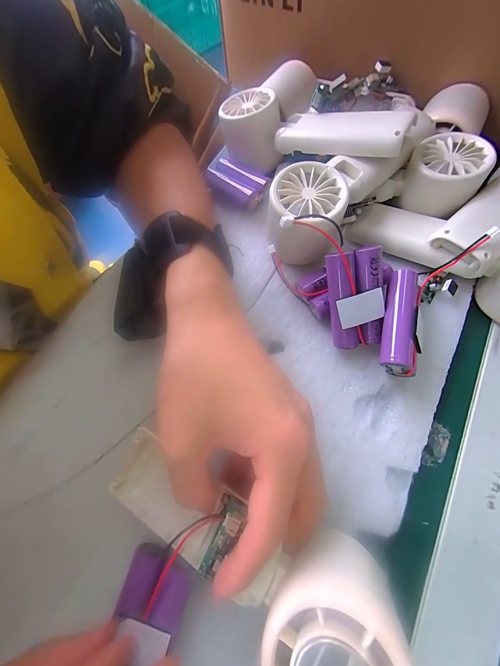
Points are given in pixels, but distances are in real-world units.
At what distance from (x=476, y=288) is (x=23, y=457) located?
14.13 inches

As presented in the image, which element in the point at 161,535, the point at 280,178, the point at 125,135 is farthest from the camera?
the point at 125,135

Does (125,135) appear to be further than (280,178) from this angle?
Yes

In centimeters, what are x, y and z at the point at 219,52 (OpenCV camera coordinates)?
(-18.2, -174.5, 150.9)

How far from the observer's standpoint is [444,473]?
0.580ft

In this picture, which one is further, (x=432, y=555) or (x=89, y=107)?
(x=89, y=107)

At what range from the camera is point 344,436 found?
0.178 m

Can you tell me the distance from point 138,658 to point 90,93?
1.108 ft

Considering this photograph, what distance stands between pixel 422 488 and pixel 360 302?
0.418 ft

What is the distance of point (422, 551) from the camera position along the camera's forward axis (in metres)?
0.163

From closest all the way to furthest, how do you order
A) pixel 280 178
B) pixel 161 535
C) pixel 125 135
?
pixel 161 535, pixel 280 178, pixel 125 135

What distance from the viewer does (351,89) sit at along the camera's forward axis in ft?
0.721

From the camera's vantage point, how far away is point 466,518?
0.551 ft

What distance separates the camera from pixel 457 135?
0.197 meters

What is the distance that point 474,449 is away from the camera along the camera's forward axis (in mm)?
179

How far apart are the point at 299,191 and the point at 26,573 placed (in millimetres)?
295

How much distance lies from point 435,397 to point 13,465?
0.972 feet

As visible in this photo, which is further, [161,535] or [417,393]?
[417,393]

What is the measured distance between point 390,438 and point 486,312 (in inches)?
5.09

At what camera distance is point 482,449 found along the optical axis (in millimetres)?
179

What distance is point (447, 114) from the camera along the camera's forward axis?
210 mm

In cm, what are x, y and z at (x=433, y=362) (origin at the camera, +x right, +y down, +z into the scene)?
(13.2, 2.0, 18.8)

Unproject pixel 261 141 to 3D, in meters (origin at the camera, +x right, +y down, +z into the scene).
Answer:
(0.012, -0.191, 0.246)
